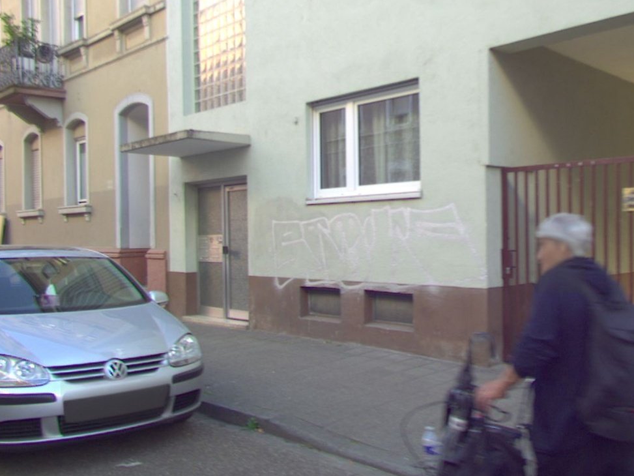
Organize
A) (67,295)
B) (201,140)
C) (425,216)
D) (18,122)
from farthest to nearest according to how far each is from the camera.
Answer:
1. (18,122)
2. (201,140)
3. (425,216)
4. (67,295)

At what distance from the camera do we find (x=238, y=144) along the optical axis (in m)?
9.41

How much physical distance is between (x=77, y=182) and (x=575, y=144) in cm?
1088

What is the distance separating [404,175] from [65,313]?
4.08m

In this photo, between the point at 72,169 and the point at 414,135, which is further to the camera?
the point at 72,169

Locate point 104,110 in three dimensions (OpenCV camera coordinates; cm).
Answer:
(-396, -236, 1306)

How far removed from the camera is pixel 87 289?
22.8ft

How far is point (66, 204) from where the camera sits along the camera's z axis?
14.6m

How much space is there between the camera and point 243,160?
9.61 m

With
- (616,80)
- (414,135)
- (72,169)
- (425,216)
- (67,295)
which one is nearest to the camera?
(67,295)

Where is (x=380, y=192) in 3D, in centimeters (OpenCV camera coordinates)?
(77, -52, 765)

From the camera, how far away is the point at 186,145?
9.45 meters

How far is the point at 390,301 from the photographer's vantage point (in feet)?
24.8

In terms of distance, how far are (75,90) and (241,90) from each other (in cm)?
561

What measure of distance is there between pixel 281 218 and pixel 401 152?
1997 millimetres

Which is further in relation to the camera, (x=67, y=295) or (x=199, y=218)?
(x=199, y=218)

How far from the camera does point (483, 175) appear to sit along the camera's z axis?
6.37m

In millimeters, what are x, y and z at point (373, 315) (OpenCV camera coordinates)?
(686, 892, 7733)

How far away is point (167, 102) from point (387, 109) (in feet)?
15.3

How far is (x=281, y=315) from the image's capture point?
351 inches

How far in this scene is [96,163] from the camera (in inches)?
528

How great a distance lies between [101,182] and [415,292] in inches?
323

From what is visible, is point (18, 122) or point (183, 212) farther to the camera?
point (18, 122)
